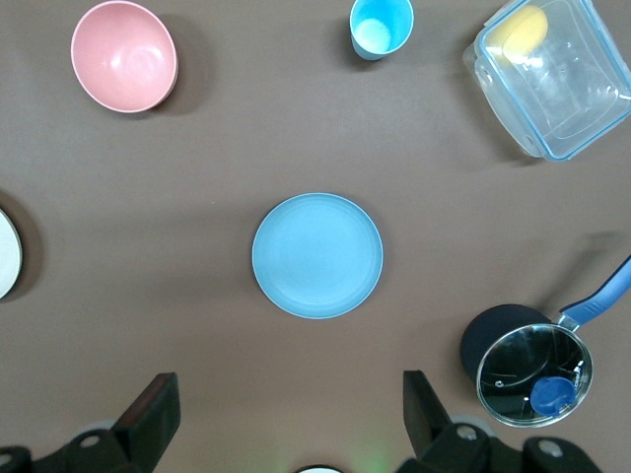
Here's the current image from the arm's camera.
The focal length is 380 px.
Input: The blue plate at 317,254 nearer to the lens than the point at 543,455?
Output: No
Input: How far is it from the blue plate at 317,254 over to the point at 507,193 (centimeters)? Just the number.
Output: 30.6
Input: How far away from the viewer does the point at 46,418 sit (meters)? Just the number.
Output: 0.664
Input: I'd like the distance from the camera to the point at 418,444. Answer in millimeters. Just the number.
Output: 126
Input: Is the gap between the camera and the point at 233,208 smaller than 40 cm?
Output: No
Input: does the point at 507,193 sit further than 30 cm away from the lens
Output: Yes
